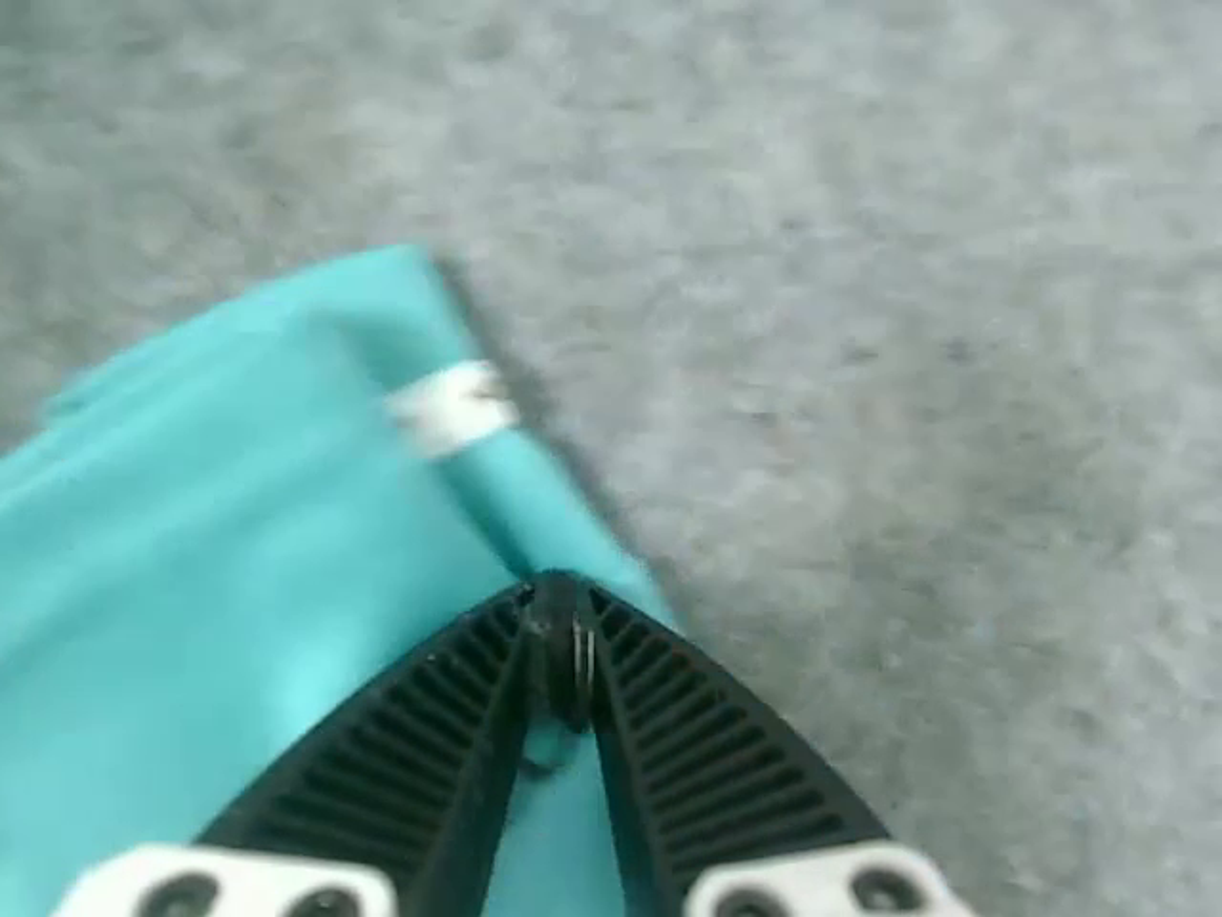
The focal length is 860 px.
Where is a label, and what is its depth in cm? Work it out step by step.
Location: (449, 405)
Opposite edges: (405, 429), (504, 387)
Size in pixels = sqrt((504 - 405)**2 + (429 - 387)**2) = 108 px
True size ~ 1.5 cm
Distance from the camera = focal length * true size / size in pixels = 860 * 1.5 / 108 = 11.9 cm
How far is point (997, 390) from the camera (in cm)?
14.5
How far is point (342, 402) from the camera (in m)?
0.115
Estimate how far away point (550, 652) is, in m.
0.114
